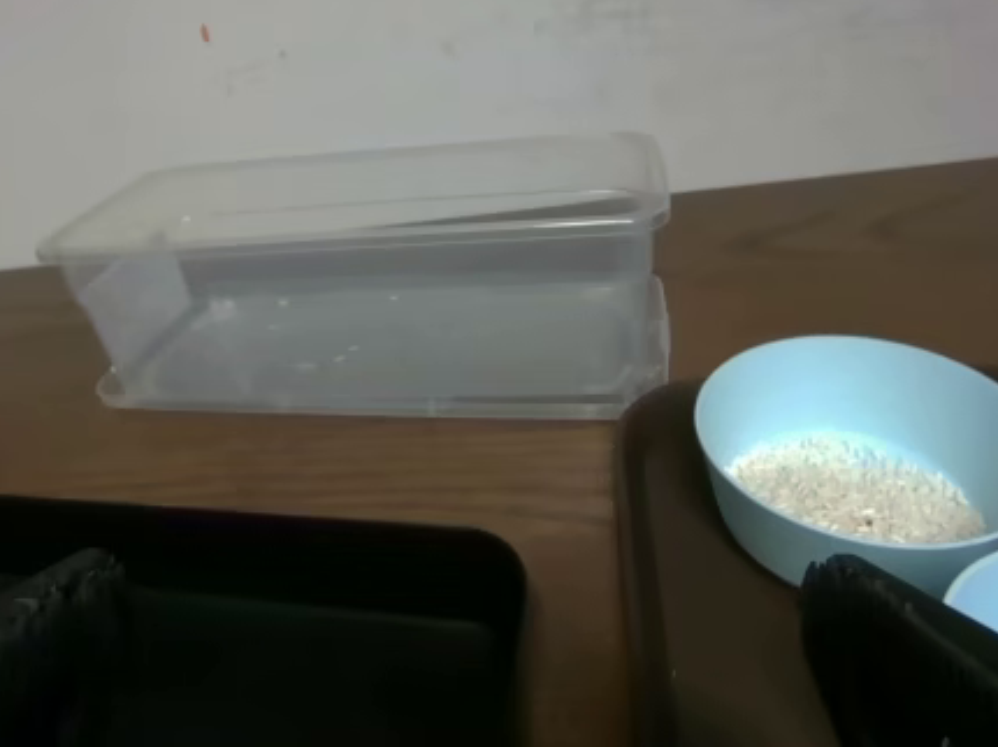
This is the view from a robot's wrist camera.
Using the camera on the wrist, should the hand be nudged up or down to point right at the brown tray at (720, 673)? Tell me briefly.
Down from the camera's view.
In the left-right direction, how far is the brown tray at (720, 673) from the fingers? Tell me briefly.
About 3.4 inches to the right, I think.
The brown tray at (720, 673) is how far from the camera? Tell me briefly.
That's 9.9 inches.
